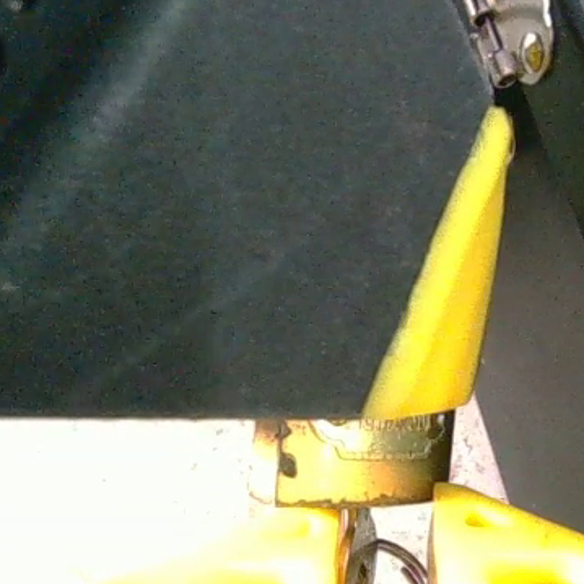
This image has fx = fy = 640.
For the hand to aim right at the padlock @ (357, 466), up or down according to its camera? Direction: up.
By how much, and which way, is the padlock @ (357, 466) off to the side of the gripper? Best guess: 0.4 centimetres left.
Please report the left/right offset of the key @ (357, 563) from the gripper. For the key @ (357, 563): 0.4 centimetres left.
